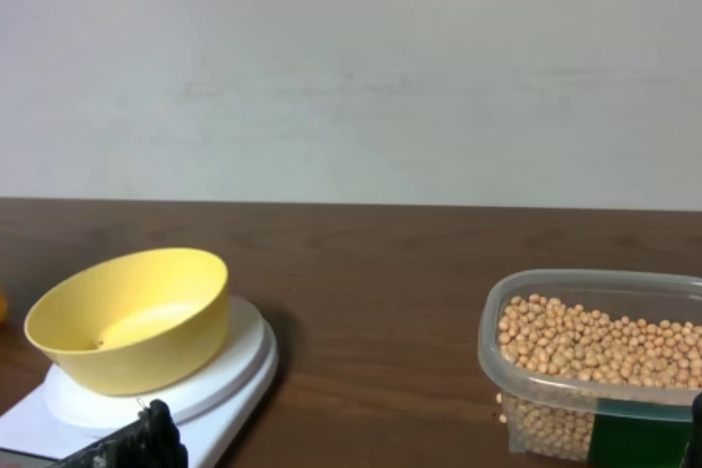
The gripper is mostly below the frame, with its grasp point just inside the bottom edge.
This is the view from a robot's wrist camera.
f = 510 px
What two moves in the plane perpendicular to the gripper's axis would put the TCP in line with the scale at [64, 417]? The gripper should go 8.8 inches left and 5.4 inches down.
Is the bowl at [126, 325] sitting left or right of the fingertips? Left!
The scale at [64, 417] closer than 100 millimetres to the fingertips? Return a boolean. False
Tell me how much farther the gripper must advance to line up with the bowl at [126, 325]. Roughly 9.4 inches ahead of the tips.
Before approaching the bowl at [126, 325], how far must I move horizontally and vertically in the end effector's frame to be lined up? In the gripper frame, pointing the fingers straight at the bowl at [126, 325] calls for a shift of 8.4 inches left and 4.3 inches down.
